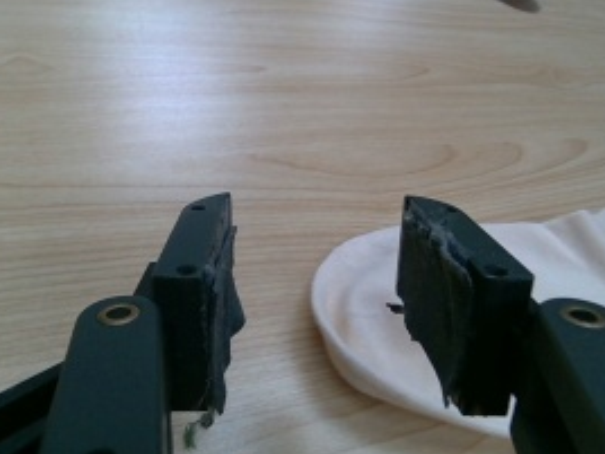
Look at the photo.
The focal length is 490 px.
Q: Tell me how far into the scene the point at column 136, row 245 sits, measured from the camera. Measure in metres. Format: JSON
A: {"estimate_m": 0.146}
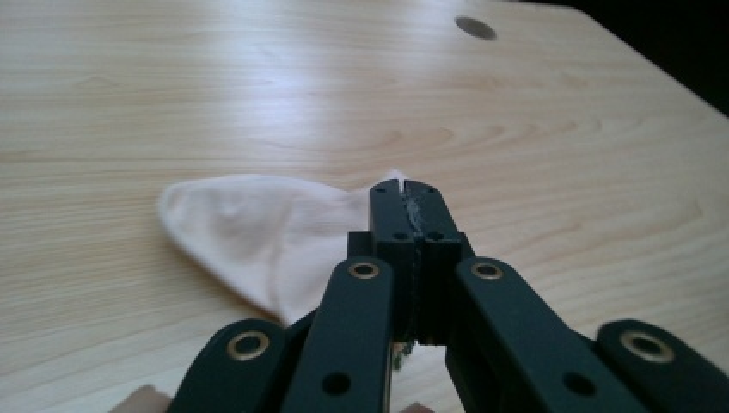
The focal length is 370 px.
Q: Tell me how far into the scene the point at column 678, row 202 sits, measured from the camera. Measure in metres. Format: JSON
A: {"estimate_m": 0.285}
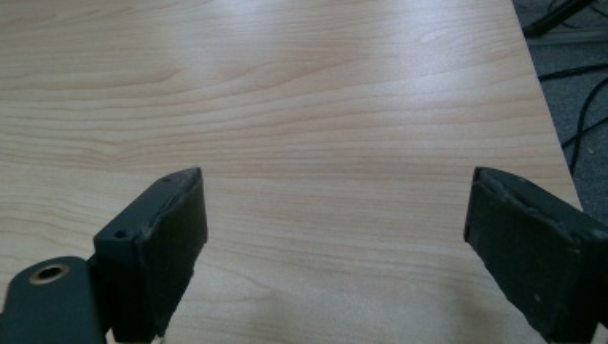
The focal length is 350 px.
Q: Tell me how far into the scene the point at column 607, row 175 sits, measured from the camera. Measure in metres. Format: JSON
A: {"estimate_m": 0.923}
